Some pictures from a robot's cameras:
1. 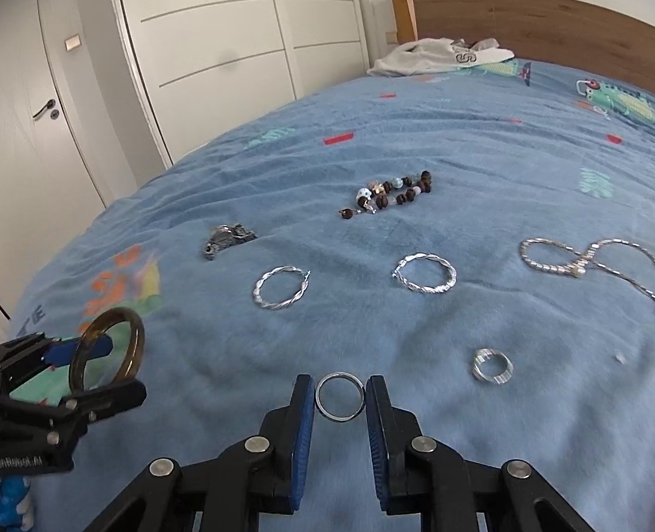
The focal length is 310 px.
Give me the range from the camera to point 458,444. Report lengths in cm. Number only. 11.1
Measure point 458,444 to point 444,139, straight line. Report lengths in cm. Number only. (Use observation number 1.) 38.2
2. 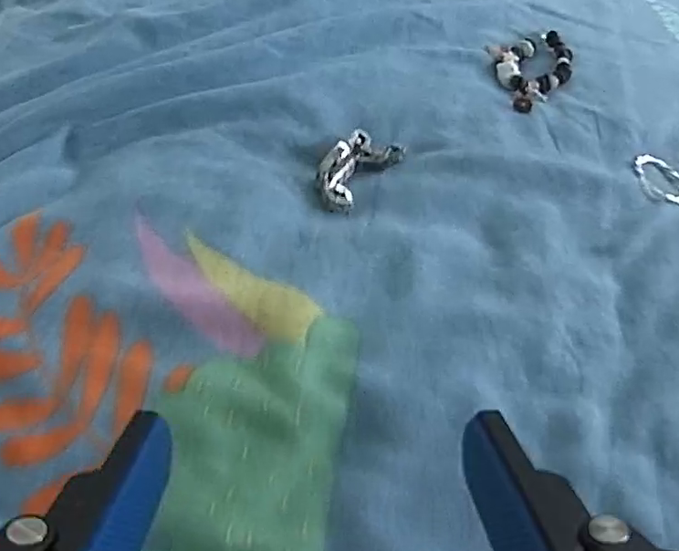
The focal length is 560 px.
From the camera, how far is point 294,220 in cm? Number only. 24.3
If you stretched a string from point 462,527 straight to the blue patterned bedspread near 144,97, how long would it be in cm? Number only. 25.6
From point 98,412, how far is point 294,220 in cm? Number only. 11.5
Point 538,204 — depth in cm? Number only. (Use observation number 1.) 23.5
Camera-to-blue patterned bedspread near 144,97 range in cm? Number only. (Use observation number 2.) 27.8
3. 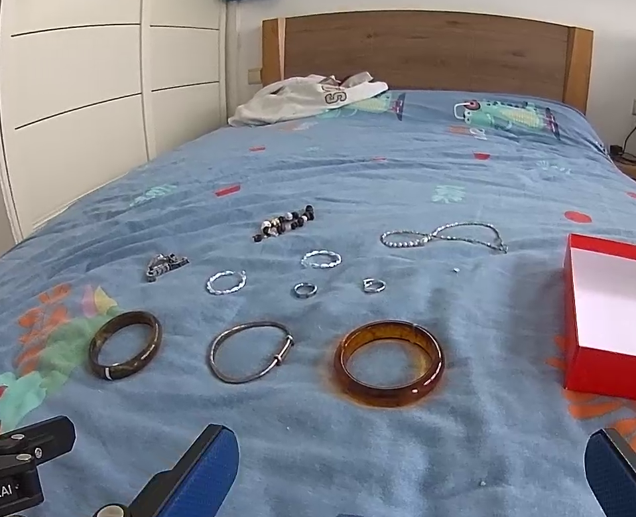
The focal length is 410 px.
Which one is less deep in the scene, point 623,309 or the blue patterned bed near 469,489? blue patterned bed near 469,489
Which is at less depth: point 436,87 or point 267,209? point 267,209
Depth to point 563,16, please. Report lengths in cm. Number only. 140.2
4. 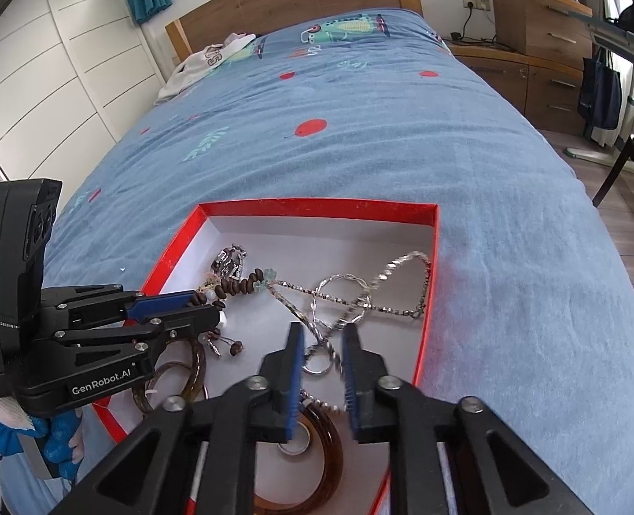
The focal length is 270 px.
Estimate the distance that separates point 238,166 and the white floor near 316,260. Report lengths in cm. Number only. 19.6
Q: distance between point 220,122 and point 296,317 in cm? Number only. 46.1
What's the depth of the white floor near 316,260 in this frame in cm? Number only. 19.1
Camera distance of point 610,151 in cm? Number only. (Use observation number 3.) 149.2
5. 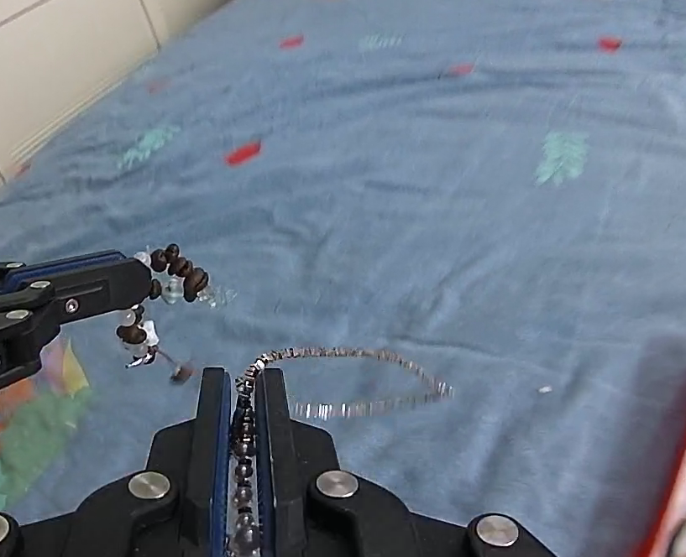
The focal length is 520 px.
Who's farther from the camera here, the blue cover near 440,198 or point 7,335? blue cover near 440,198
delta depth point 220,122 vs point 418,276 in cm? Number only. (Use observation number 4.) 31.0
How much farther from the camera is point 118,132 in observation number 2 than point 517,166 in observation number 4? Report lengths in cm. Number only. 6.7
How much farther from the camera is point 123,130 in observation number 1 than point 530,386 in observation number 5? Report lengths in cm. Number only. 85.9
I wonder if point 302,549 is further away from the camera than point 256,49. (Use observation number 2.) nope
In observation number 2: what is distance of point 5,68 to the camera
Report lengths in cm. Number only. 29.3
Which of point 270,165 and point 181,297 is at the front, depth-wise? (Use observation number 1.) point 181,297
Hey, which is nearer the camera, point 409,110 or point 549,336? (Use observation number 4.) point 549,336
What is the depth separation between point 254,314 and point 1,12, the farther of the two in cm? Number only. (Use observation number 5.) 55.5
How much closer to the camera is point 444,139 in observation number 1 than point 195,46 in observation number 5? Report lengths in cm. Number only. 61.6
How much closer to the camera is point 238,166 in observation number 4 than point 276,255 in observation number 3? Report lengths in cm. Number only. 12.8
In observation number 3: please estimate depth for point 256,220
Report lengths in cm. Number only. 54.0
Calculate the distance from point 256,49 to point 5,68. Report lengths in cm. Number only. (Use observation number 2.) 16.5
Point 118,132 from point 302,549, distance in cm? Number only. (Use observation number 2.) 21.5
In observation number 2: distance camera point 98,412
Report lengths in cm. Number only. 19.0
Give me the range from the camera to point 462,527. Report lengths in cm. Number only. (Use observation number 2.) 18.0
